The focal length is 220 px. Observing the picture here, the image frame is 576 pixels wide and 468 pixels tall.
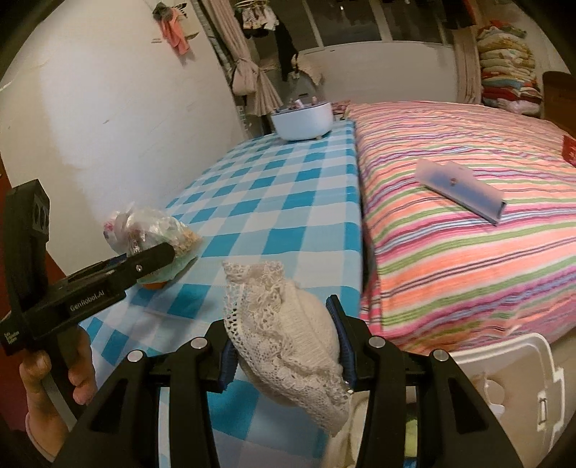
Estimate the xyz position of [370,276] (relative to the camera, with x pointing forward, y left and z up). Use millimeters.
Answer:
(271, -108, -41)

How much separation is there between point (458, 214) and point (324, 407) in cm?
29.9

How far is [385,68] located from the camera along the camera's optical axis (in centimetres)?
169.6

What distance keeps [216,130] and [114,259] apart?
50.90 inches

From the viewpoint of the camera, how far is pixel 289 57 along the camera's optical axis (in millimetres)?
1329

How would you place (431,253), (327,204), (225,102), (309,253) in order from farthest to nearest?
(225,102), (327,204), (309,253), (431,253)

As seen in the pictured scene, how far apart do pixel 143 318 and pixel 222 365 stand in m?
0.283

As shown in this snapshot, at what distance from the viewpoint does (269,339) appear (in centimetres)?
7.2

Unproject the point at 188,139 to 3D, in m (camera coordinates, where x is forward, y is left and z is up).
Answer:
(0.970, 0.513, 0.547)

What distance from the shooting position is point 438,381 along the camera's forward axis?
4.8 centimetres

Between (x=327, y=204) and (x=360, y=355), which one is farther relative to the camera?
(x=327, y=204)

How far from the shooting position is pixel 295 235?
0.312 m

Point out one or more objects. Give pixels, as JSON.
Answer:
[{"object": "white lace cloth", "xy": [288, 342]}]

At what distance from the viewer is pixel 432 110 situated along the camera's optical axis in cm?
71.5

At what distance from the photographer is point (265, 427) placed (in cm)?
13.1

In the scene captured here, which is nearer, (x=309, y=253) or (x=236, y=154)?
(x=309, y=253)

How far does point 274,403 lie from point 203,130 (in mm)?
1310

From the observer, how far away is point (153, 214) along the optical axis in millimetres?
168
